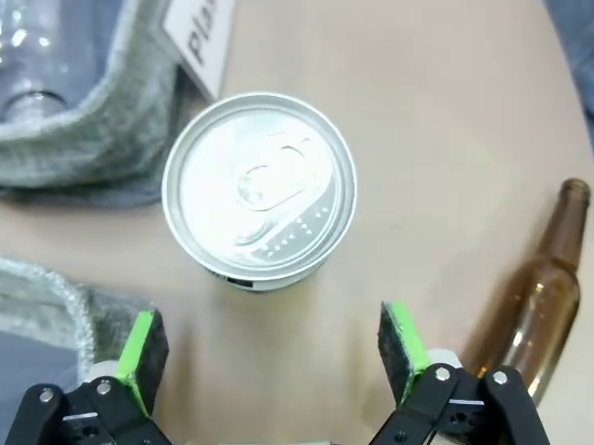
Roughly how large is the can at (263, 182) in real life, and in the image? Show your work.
True size ≈ 5.3 cm
Edges: (200, 263), (319, 112)
Apparent size = √((319 − 200)² + (263 − 112)²) = 192 px
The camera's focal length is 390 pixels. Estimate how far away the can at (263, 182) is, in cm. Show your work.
Depth = focal length × true size / apparent size = 390 × 5.3 / 192 = 10.8 cm
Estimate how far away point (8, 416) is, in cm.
17.9
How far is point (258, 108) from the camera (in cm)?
11.1
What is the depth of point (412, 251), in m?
0.229
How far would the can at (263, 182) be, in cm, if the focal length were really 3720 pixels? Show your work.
Depth = focal length × true size / apparent size = 3720 × 5.3 / 192 = 102.7 cm
